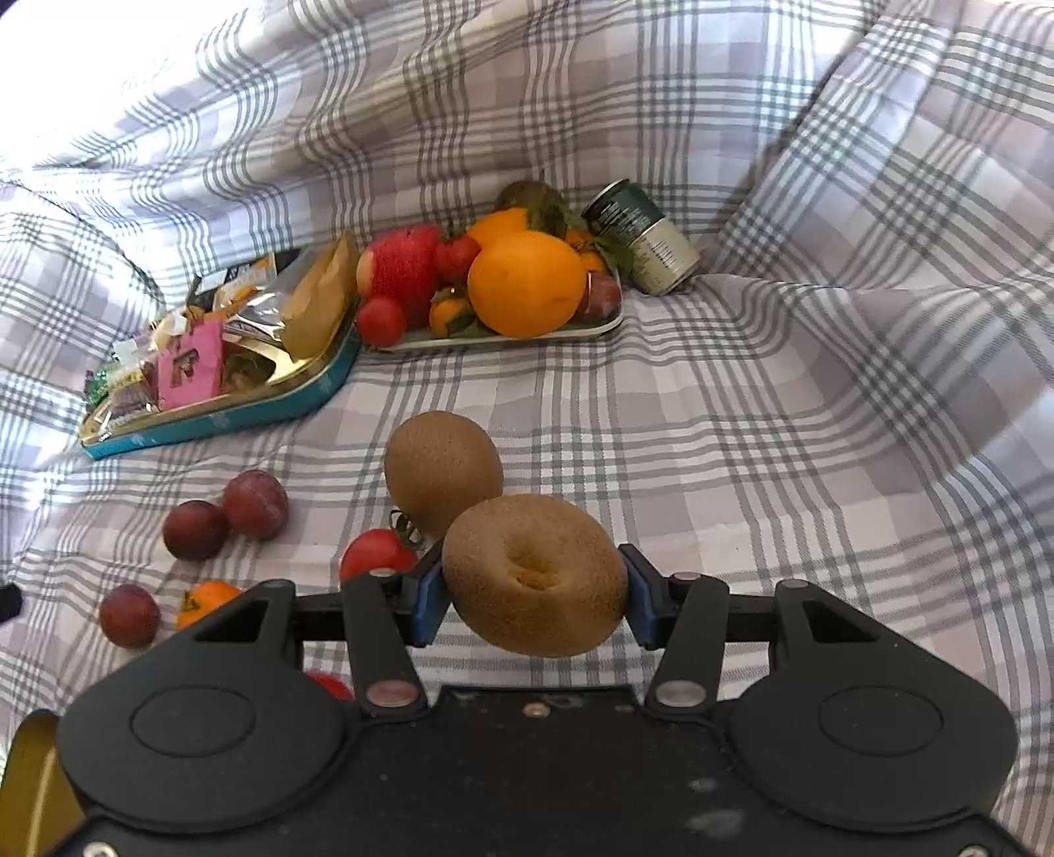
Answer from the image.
Query: If the small orange at (206,596) were moved to exactly where the brown kiwi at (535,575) is, would it look bigger in the photo?
(A) no
(B) yes
Result: B
Query: Would the brown kiwi lead if the brown kiwi and the small orange at (206,596) got reeled in toward the camera together?
(A) no
(B) yes
Result: B
Query: Which way should a wrist camera swing, right or left, to re-center its view from the brown kiwi to the small orange at (206,596)?
(A) left
(B) right
Result: A
Query: If the brown kiwi and the small orange at (206,596) swapped places, would the brown kiwi end up farther left in the picture?
(A) yes
(B) no
Result: A
